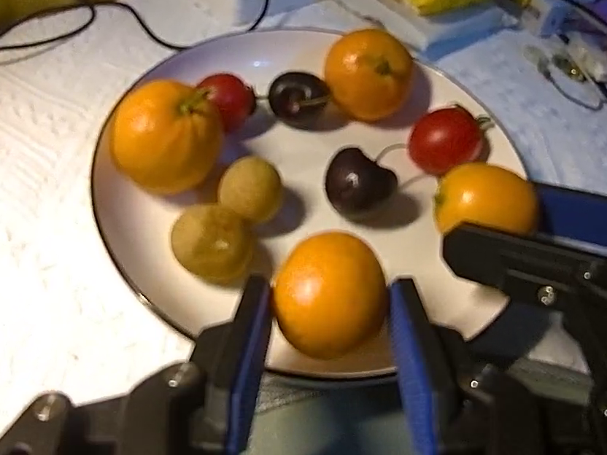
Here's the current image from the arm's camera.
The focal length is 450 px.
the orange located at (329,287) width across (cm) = 3.1
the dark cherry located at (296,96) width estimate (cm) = 2.7
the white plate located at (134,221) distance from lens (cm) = 15.0
